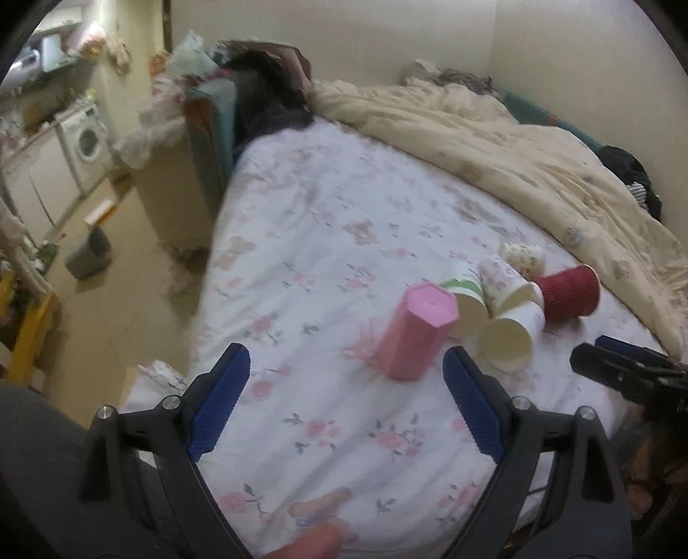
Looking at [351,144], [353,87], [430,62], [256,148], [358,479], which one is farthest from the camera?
[430,62]

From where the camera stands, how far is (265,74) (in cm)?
81.8

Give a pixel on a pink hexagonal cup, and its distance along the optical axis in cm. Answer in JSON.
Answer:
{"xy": [413, 329], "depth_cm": 21.5}

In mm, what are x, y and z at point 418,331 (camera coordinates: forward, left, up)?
(213, -60, -46)

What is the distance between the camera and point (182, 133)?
21.42 inches

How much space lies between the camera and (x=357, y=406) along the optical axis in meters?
0.23

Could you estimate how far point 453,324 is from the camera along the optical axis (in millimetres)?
213

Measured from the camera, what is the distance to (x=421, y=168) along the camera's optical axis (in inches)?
23.50

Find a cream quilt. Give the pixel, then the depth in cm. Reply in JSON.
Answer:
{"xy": [516, 142], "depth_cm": 71.4}

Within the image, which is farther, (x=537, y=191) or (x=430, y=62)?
(x=430, y=62)

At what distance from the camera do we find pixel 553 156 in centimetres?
62.0

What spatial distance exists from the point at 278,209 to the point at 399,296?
0.24m

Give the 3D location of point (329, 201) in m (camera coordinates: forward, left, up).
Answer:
(0.461, 0.029, 0.134)

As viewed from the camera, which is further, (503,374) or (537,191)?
(537,191)

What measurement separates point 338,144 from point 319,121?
0.871ft

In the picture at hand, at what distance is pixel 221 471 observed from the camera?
0.15 m

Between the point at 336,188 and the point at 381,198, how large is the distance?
0.09 m

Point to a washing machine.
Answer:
(86, 142)

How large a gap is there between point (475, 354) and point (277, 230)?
32.1 cm

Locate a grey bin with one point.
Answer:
(88, 256)

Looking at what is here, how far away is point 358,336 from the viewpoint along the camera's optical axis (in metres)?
0.29
